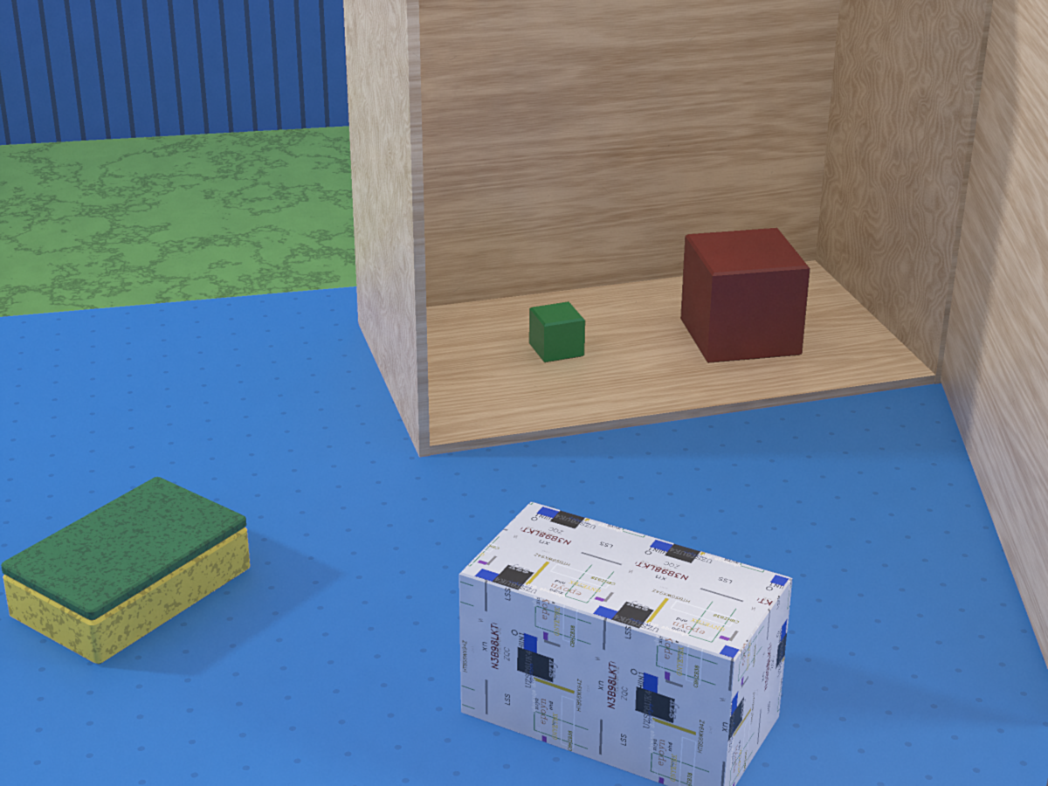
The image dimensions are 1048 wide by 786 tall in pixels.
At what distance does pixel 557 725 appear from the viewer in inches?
29.15

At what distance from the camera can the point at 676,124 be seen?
1.103m

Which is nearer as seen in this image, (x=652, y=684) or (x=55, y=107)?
(x=652, y=684)

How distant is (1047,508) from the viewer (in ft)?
2.618

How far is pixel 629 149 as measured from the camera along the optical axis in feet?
3.616

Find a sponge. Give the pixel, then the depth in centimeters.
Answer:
(126, 568), 80.9 centimeters

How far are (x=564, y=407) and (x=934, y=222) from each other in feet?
0.801

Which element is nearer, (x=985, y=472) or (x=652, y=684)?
(x=652, y=684)

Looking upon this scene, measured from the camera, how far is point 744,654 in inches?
27.13

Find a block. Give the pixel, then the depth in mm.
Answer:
[556, 332], 1038 mm

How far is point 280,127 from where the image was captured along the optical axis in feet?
12.470

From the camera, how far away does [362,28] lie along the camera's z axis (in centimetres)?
95.7

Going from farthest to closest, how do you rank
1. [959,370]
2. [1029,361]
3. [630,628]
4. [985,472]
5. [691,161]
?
[691,161]
[959,370]
[985,472]
[1029,361]
[630,628]

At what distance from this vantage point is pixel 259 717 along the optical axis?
763 mm

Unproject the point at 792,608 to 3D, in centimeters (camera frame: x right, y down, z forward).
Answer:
(13.1, 10.5, 83.7)

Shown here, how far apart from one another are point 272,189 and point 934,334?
8.551 ft

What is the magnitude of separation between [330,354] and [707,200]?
0.271 meters

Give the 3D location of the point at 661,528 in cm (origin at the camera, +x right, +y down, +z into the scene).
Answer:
(7.2, 7.1, 89.8)

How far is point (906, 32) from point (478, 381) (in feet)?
1.071
